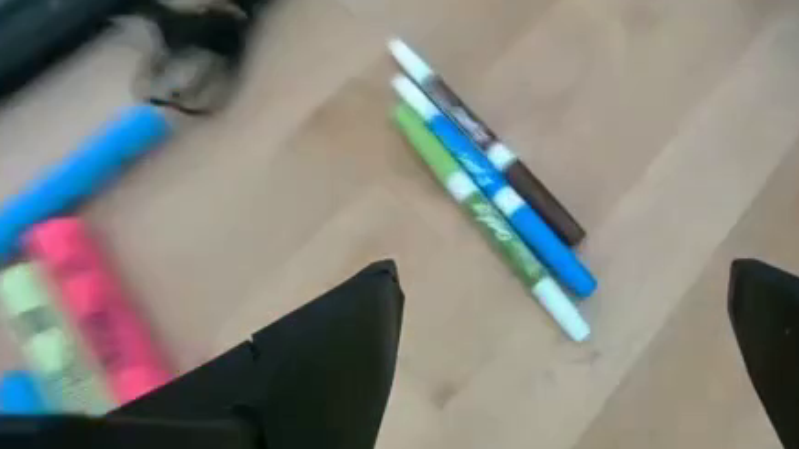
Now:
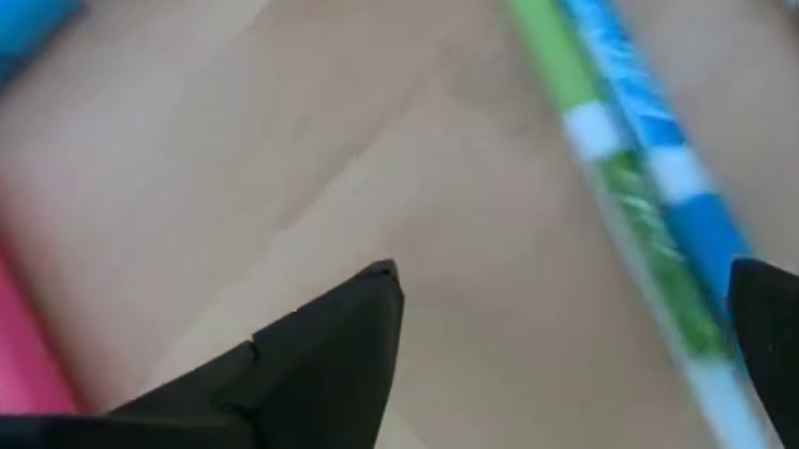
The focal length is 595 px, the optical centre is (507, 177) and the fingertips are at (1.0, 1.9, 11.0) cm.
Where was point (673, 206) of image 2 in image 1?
[507, 215]
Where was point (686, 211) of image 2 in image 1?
[514, 217]
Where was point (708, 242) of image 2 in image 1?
[527, 228]
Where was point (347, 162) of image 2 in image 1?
[333, 214]
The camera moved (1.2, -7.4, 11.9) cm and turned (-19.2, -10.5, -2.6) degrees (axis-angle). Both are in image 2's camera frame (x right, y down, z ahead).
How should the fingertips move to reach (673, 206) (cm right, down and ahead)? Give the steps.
In image 1: (507, 215)
Lens distortion: small
With the camera's turn undone = (507, 215) rotated by (19.2, 10.5, 2.6) degrees = (623, 12)
Parallax in y = 12 - 206 = -194 px
Pixels from centre = 12 - 177 = -165 px
Depth = (focal length · move down - pixels from centre · move ahead) / parallax = (595 · (-7.4) - (-165) · 11.9) / (-194) = (-4403 - (-1963.5)) / (-194) = -2439.5 / (-194) = 12.6 cm
Right of the camera = (x - centre x) · depth / focal length = (673 - 507) · 12.6 / 595 = 3.5 cm
Down from the camera = (y - centre y) · depth / focal length = (206 - 177) · 12.6 / 595 = 0.6 cm
From the fingertips = (right, down, depth) - fingertips = (3.5, 0.6, 12.6) - (1.0, 1.9, 11.0) = (2.5, -1.3, 1.6) cm
Between the fingers? no
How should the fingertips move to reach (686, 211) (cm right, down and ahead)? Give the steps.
In image 1: (514, 217)
Lens distortion: small
With the camera's turn undone = (514, 217) rotated by (19.2, 10.5, 2.6) degrees = (631, 15)
Parallax in y = 15 - 211 = -196 px
Pixels from centre = 15 - 177 = -162 px
Depth = (focal length · move down - pixels from centre · move ahead) / parallax = (595 · (-7.4) - (-162) · 11.9) / (-196) = (-4403 - (-1927.8)) / (-196) = -2475.2 / (-196) = 12.6 cm
Right of the camera = (x - centre x) · depth / focal length = (686 - 507) · 12.6 / 595 = 3.8 cm
Down from the camera = (y - centre y) · depth / focal length = (211 - 177) · 12.6 / 595 = 0.7 cm
From the fingertips = (right, down, depth) - fingertips = (3.8, 0.7, 12.6) - (1.0, 1.9, 11.0) = (2.8, -1.2, 1.6) cm
Between the fingers? no
